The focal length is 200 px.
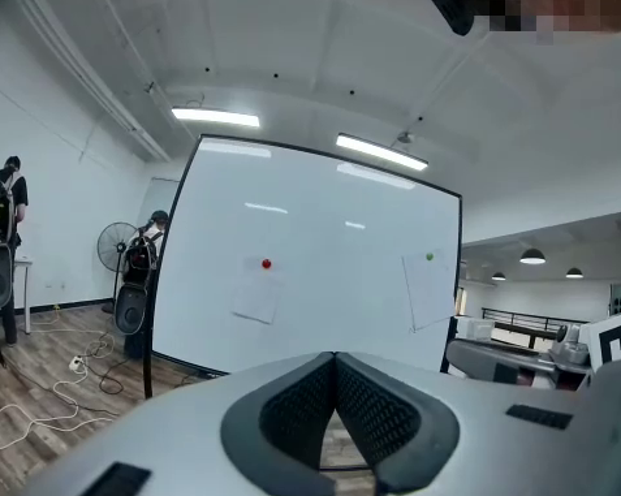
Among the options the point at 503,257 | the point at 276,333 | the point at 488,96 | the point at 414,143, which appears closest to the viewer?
the point at 276,333

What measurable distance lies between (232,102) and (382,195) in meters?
3.341

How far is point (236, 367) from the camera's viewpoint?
613 millimetres

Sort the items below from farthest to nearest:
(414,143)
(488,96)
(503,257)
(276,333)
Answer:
(503,257)
(414,143)
(488,96)
(276,333)

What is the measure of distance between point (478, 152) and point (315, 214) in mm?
3454

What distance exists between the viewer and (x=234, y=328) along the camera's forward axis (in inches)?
24.86

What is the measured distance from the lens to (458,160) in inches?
104.75

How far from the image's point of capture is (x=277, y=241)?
2.211 ft

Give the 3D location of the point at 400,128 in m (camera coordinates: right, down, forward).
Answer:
(1.359, -1.924, 2.631)

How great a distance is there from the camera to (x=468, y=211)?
130.35 inches

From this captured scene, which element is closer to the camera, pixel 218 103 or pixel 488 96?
pixel 488 96

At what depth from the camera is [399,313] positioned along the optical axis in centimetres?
66.2

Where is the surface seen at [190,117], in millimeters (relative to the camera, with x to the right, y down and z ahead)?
(-1521, -1596, 2055)

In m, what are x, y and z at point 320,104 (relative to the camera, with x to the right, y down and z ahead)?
(0.097, -2.154, 2.599)

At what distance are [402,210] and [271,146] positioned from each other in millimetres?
569

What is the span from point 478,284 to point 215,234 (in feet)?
19.611

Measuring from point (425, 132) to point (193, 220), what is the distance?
3.298 metres

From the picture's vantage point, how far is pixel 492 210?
2.811 m

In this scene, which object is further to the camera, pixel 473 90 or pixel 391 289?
pixel 473 90

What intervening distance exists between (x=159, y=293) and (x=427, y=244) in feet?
3.407

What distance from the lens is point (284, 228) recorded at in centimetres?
68.0

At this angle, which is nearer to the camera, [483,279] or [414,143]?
[414,143]

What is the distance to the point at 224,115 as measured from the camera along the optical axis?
6.624 ft
